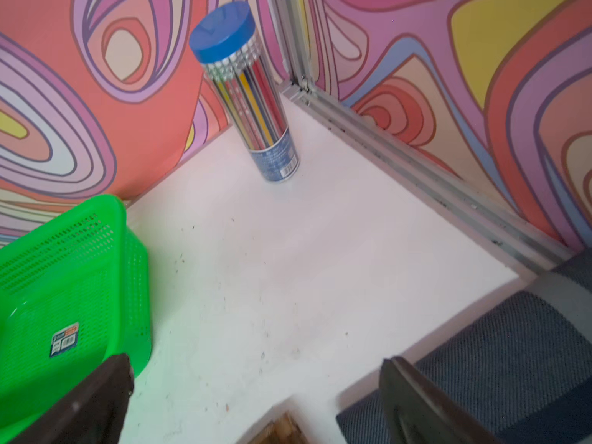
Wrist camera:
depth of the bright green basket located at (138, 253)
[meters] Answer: 0.362 m
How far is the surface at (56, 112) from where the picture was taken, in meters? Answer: 0.356 m
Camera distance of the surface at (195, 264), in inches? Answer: 14.7 in
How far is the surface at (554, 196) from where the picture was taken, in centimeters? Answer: 28.8 cm
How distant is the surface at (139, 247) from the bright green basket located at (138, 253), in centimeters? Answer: 1.5 cm
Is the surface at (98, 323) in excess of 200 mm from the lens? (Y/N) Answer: Y
